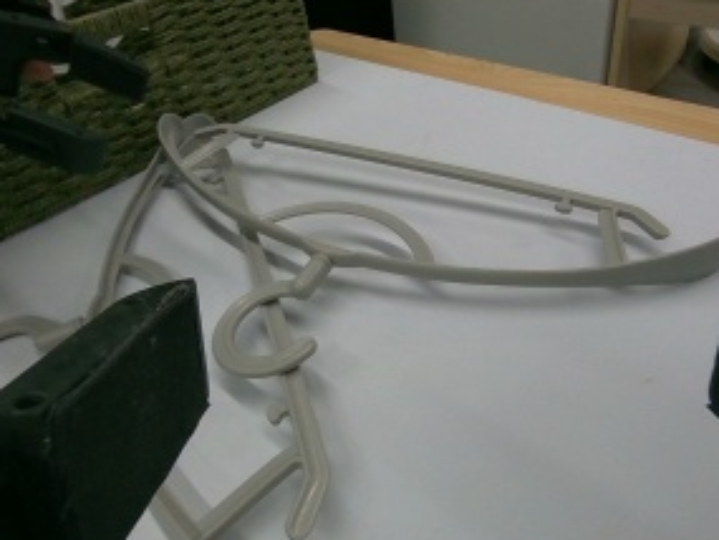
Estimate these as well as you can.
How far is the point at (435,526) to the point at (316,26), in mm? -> 1557
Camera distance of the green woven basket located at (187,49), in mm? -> 459
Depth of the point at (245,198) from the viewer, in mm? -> 415
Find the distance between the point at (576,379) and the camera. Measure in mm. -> 249
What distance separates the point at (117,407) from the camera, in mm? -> 69
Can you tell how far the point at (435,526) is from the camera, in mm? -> 213
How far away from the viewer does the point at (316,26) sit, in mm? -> 1549
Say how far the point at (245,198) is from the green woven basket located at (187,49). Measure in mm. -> 146
